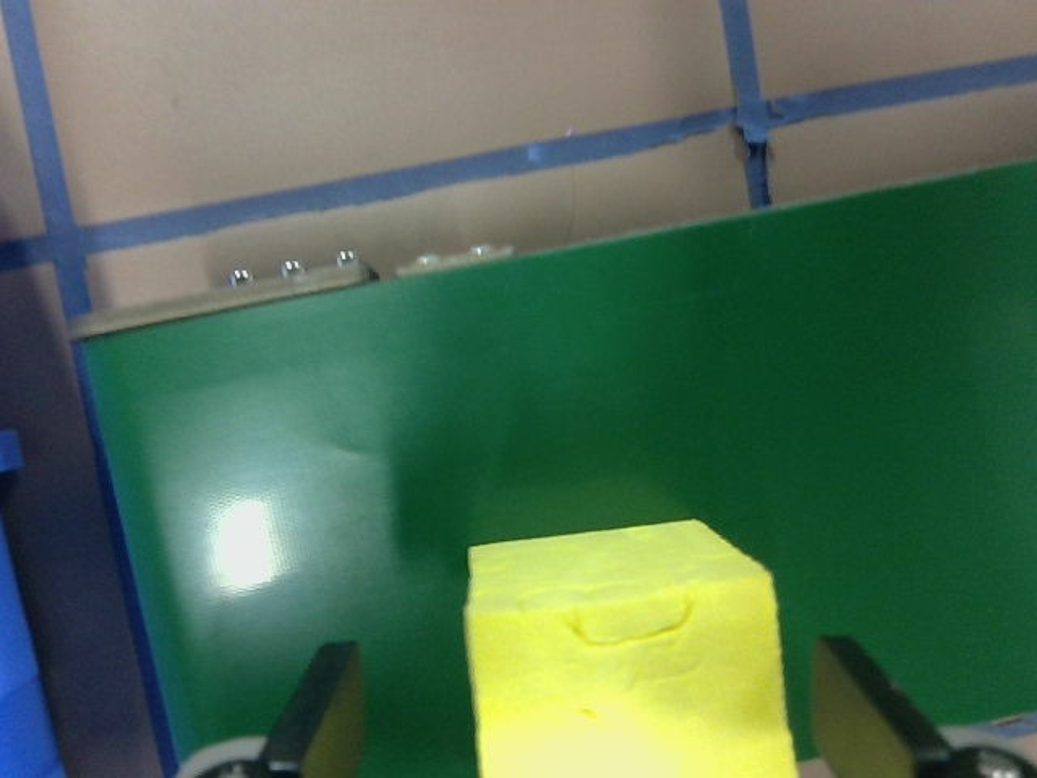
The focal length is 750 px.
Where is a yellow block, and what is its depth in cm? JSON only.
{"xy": [626, 665], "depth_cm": 14.6}
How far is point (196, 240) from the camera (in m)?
0.26
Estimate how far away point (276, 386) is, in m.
0.19
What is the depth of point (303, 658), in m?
0.20
